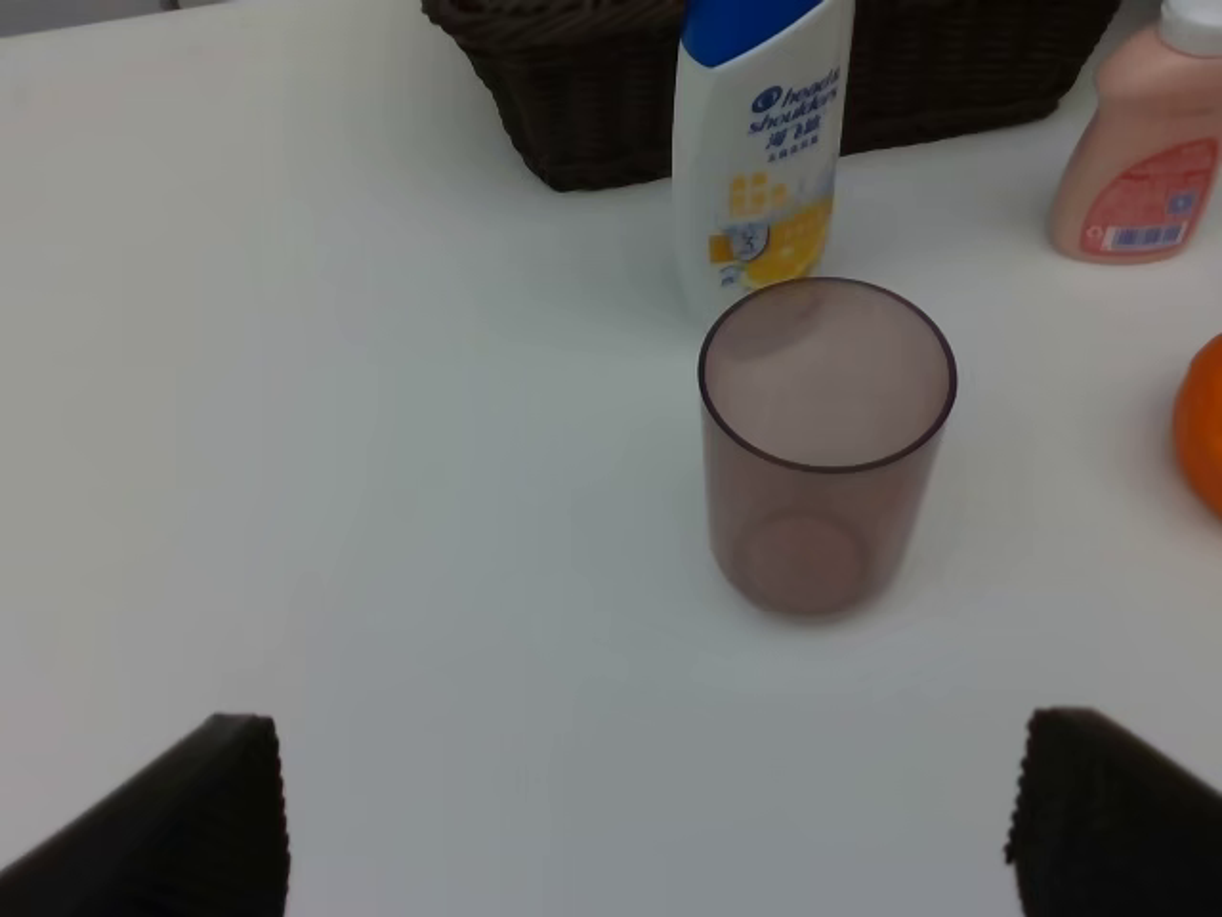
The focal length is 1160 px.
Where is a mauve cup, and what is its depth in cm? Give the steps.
Position in the image: (821, 444)
Endpoints: (827, 277), (827, 618)
Apparent span = 618 - 277 = 341 px
Actual span ≈ 11.0 cm
Depth = focal length * actual span / apparent span = 1160 * 11.0 / 341 = 37.4 cm
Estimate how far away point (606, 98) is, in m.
0.463
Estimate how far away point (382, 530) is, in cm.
41.8
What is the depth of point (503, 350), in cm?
46.6
